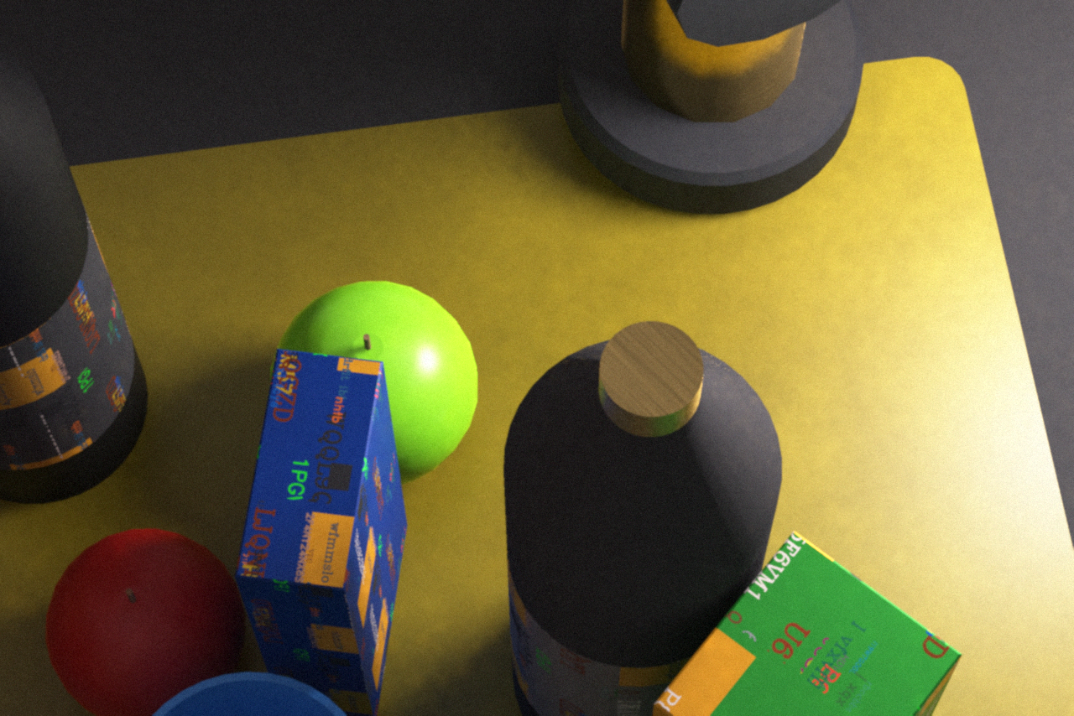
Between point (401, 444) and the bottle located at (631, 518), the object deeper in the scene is point (401, 444).
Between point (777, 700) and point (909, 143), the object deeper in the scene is point (909, 143).
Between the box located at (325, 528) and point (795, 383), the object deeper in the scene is point (795, 383).
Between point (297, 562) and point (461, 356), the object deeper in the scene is point (461, 356).
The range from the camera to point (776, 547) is 1075 mm.
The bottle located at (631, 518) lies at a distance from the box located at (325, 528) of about 136 mm.
